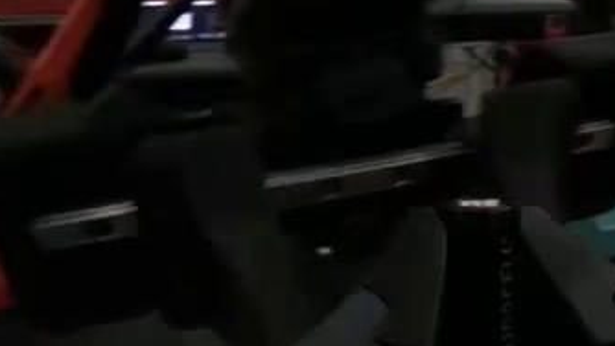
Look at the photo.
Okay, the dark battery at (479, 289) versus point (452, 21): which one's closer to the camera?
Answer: The dark battery at (479, 289) is closest.
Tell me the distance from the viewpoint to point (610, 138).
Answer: It's about 17.2 centimetres away.
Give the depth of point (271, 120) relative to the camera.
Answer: Roughly 17.0 centimetres from the viewpoint.
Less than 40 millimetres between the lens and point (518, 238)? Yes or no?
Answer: no
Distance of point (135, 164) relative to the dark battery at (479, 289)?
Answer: The distance is about 8.7 centimetres.
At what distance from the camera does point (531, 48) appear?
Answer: The depth is 16.8 centimetres.
